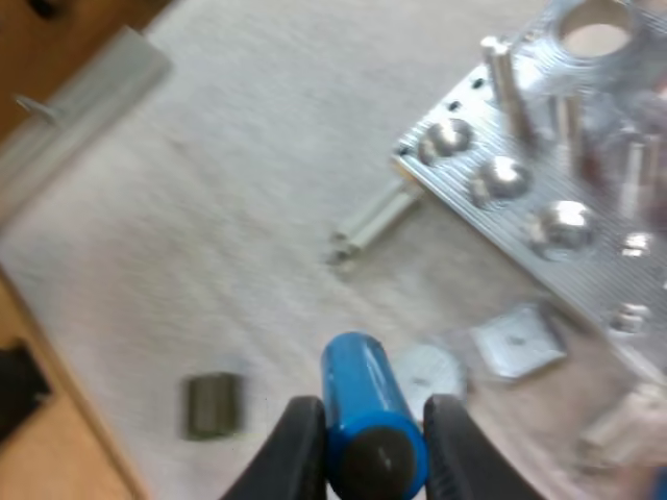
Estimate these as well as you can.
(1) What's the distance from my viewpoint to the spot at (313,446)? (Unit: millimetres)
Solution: about 90 millimetres
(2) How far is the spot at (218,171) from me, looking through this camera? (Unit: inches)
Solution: about 22.5 inches
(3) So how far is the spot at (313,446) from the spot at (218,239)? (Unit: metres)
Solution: about 0.461 metres
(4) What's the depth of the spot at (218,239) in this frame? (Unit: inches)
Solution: about 21.2 inches
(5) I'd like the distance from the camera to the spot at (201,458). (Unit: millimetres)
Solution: about 460 millimetres
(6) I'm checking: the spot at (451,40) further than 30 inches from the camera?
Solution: no
